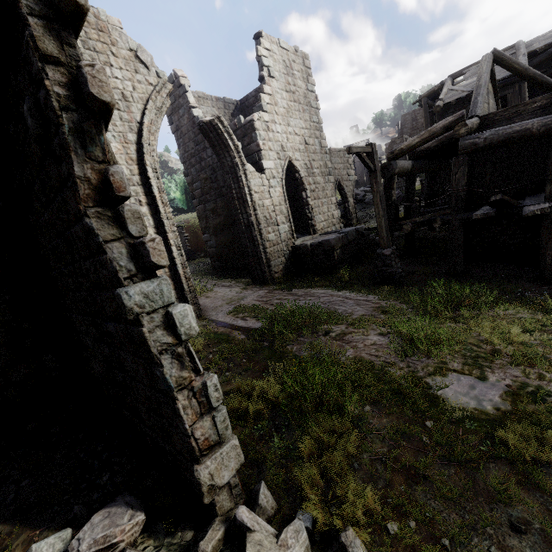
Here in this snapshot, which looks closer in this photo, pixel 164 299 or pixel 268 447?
pixel 164 299

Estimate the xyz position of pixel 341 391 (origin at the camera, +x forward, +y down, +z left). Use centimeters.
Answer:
(484, 202, -116)

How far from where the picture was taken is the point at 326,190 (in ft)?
52.7

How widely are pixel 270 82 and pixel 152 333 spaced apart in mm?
13961

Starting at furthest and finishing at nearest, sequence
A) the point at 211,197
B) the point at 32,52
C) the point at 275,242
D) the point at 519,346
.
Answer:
1. the point at 211,197
2. the point at 275,242
3. the point at 519,346
4. the point at 32,52

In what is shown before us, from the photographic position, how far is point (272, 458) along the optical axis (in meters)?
3.85

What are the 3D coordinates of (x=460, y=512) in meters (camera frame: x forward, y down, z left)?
(2.92, 2.50, -1.95)

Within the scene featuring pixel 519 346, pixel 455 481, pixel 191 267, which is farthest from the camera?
pixel 191 267

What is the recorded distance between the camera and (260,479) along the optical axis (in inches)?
142

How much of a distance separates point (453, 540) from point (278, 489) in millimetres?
1874

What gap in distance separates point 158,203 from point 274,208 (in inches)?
221

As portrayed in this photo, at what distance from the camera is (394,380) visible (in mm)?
4898

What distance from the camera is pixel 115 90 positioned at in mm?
7852

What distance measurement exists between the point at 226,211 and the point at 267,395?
11.4 meters

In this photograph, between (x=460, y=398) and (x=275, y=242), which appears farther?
(x=275, y=242)

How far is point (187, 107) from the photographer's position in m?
14.2

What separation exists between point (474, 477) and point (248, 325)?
5797 millimetres

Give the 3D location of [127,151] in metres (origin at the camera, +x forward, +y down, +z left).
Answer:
(8.00, -3.61, 4.31)

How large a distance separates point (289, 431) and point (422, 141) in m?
9.92

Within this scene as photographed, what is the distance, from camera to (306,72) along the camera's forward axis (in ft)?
49.9

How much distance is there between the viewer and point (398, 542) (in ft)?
9.07

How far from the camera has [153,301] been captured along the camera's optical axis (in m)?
2.96
